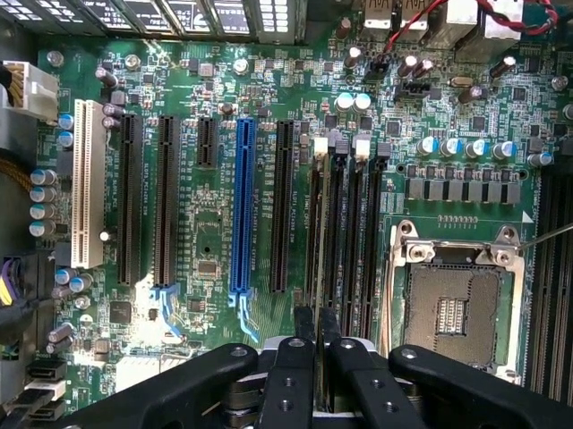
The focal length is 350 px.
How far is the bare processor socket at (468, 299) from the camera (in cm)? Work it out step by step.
True span ≈ 7.7 cm
Edge pixels: (384, 293), (522, 303)
Span in pixels = √((522 - 384)² + (303 - 293)²) = 138 px
Distance = focal length · true span / span in pixels = 350 · 7.7 / 138 = 19.5 cm
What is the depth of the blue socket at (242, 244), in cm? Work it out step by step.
True span ≈ 10.7 cm
Edge pixels: (241, 119), (243, 331)
Span in pixels = √((243 - 241)² + (331 - 119)²) = 212 px
Distance = focal length · true span / span in pixels = 350 · 10.7 / 212 = 17.7 cm
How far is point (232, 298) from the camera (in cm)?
17.7
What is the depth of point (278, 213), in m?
0.185
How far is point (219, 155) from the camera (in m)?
0.188
